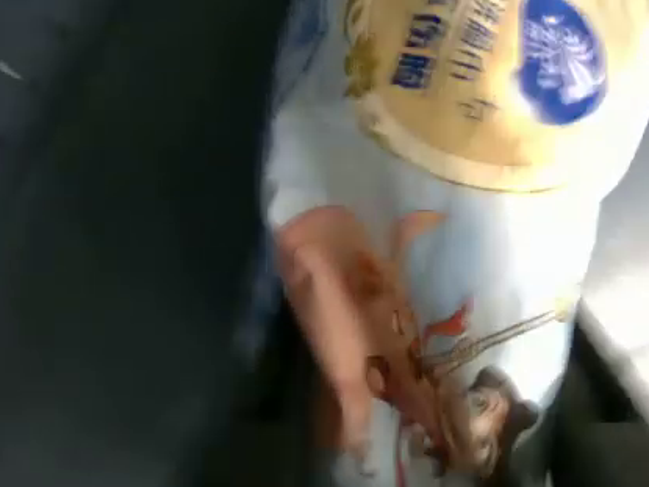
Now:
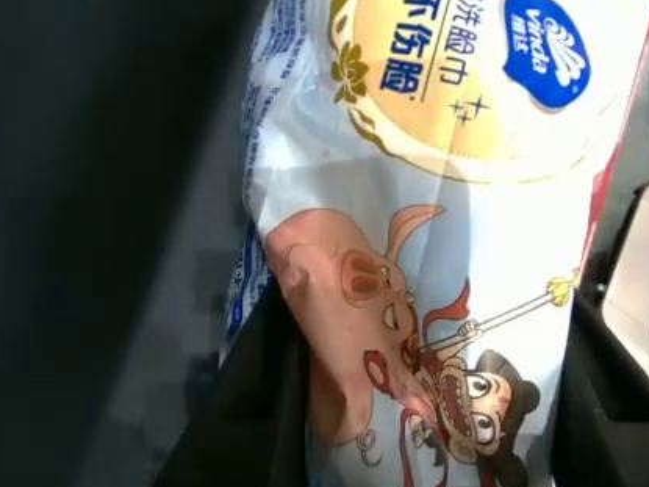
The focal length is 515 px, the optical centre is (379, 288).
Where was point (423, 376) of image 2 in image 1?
moved
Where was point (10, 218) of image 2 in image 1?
[116, 307]
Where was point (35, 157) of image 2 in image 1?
[153, 245]
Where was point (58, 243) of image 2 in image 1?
[166, 348]
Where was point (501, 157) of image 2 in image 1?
moved
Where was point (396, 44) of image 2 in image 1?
moved
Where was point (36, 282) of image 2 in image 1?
[137, 385]
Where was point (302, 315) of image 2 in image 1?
on the gripper
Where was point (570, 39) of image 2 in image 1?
moved
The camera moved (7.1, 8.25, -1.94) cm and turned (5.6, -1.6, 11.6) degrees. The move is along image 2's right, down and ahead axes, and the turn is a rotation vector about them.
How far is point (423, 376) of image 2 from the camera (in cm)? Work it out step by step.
Same point in image 1: it moved, so can't triangulate
Estimated depth ≈ 9.1 cm
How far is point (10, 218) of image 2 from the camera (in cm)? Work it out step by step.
Same point in image 1: (116, 307)
Lens distortion: small
With the camera's turn undone = (116, 307) rotated by (-5.6, 1.6, -11.6) degrees = (145, 408)
Parallax in y = 408 − 218 = 190 px
Pixels from centre = 408 − 288 = 120 px
Depth = (focal length × move down − pixels from centre × move ahead) / parallax = (515 × 8.25 − 120 × (-1.94)) / 190 = (4248.75 − (-232.8)) / 190 = 4481.55 / 190 = 23.6 cm
